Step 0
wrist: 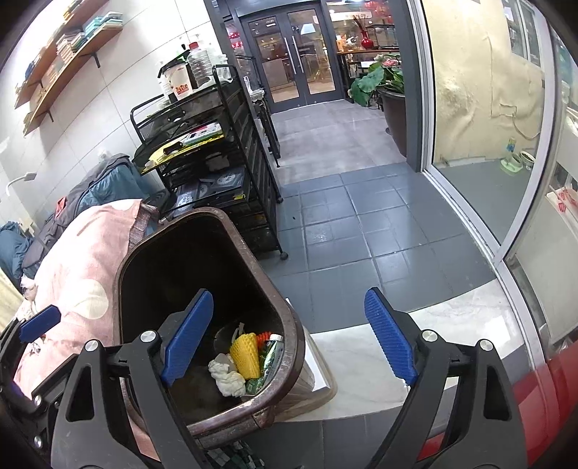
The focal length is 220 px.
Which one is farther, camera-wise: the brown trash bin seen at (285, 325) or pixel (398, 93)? Pixel (398, 93)
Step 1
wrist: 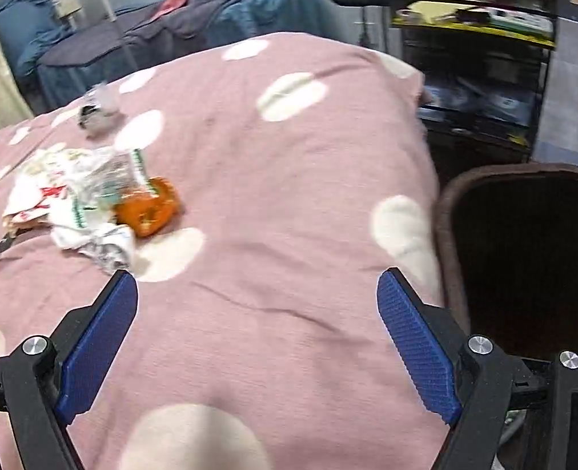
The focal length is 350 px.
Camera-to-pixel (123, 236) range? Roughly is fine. 25 cm
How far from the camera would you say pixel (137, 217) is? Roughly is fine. 28 cm
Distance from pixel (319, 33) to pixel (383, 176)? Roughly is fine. 109 cm
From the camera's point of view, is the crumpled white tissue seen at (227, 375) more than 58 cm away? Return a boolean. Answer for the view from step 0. False
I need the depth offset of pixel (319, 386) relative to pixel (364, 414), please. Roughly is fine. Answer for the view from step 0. -13 cm
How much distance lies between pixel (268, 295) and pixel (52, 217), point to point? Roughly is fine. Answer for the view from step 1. 22 cm
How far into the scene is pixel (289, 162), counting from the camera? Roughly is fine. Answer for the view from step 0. 208 cm
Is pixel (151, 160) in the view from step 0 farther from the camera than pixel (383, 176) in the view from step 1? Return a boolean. True
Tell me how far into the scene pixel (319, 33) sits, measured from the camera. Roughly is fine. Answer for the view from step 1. 110 cm
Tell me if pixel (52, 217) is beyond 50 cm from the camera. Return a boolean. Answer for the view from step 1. False
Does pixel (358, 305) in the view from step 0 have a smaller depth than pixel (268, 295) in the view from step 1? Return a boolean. False
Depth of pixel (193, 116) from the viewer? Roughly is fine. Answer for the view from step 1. 36 cm
